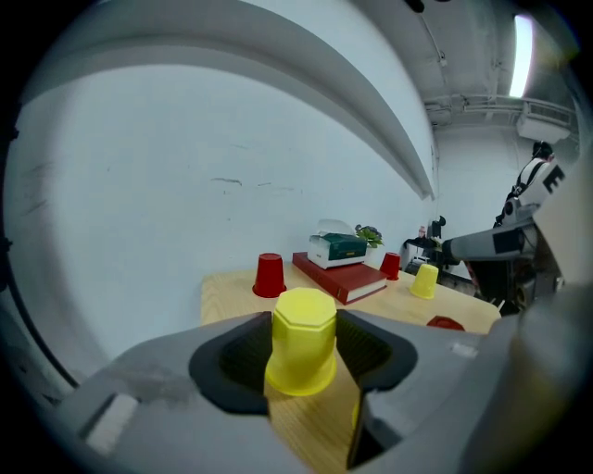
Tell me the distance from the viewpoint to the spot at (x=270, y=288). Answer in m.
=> That's 0.258m.
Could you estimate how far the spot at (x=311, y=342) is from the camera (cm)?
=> Its depth is about 9.5cm.
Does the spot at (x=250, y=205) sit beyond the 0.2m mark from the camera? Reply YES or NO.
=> YES
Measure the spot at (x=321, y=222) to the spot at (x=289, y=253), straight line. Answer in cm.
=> About 16.2cm, straight-line.
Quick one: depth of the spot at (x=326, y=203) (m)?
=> Somewhere near 0.533m.
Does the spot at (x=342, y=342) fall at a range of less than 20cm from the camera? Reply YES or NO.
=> YES
